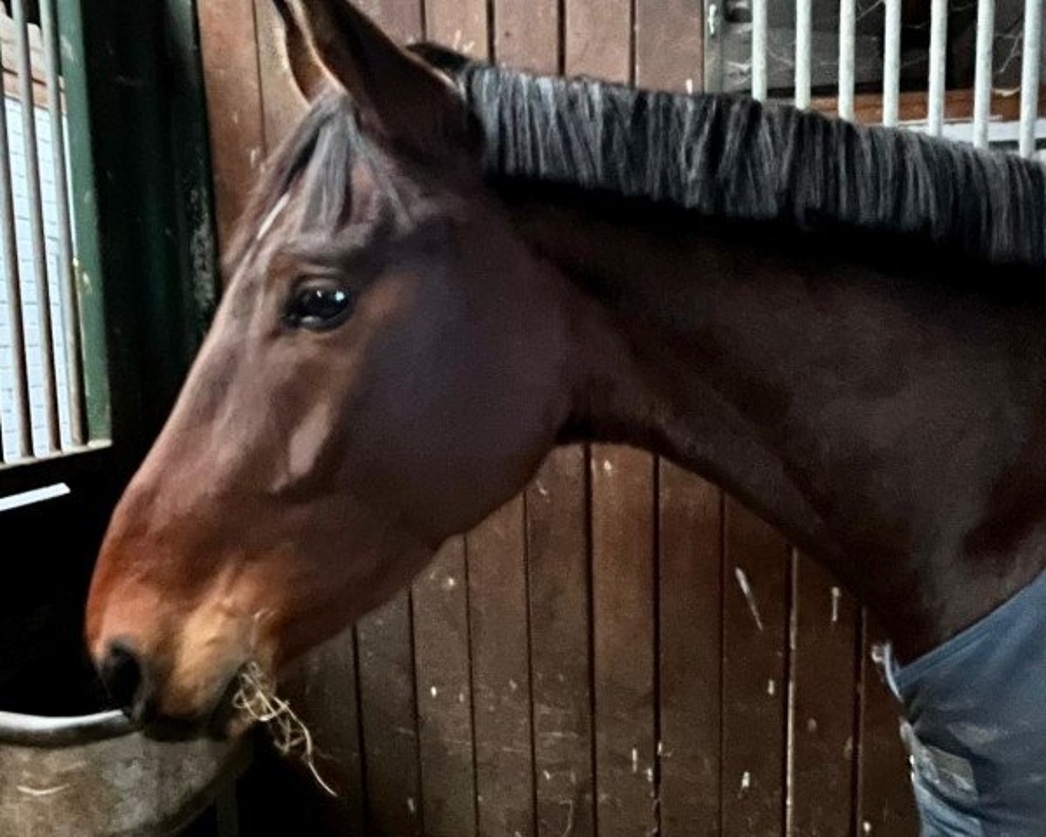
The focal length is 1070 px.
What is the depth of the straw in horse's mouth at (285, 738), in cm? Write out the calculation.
Endpoints: (237, 676), (337, 798)
True size ~ 10.2 cm
Size in pixels = sqrt((337 - 237)**2 + (798 - 676)**2) = 158 px
Depth = focal length * true size / size in pixels = 1070 * 10.2 / 158 = 69.1 cm
